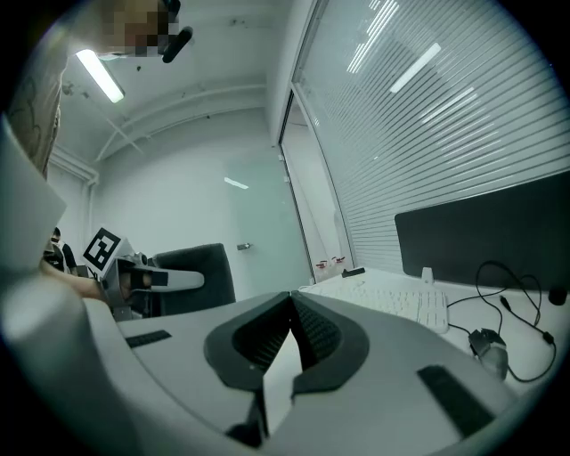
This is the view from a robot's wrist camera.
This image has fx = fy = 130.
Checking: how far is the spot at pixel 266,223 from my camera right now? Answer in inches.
69.7 inches.
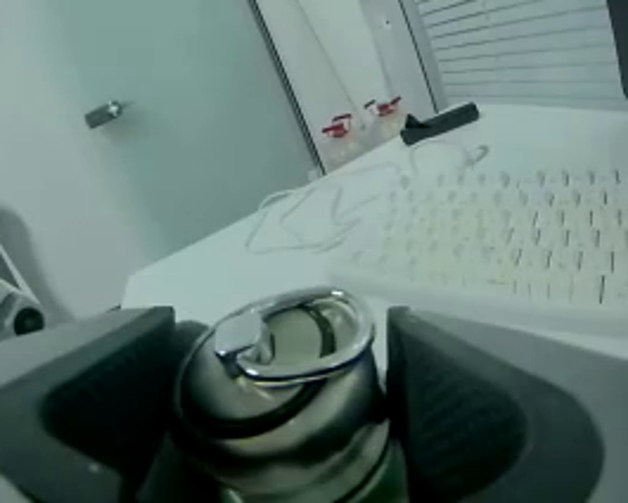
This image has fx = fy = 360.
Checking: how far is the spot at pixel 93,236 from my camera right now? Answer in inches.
61.4 inches.
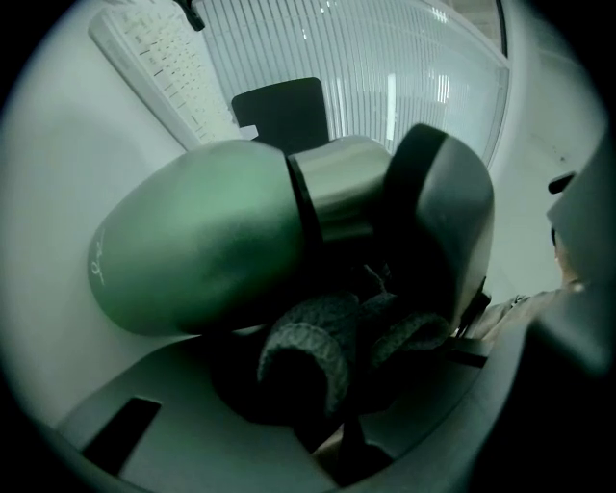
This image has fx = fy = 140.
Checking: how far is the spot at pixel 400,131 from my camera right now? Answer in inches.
17.1 inches.
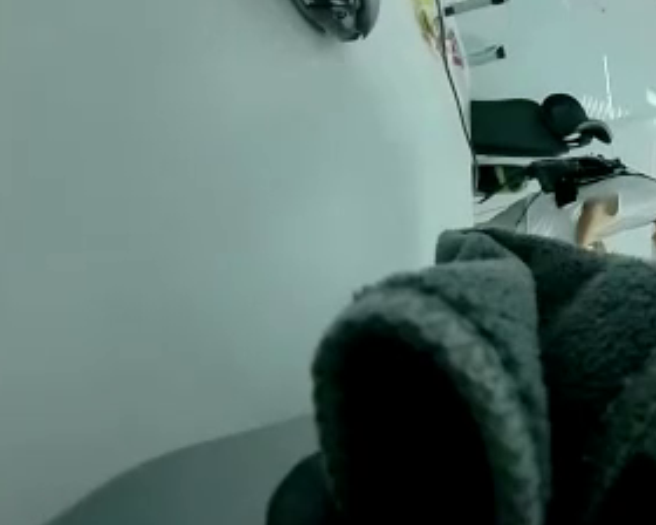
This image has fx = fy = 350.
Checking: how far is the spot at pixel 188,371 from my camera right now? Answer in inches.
3.5 inches.
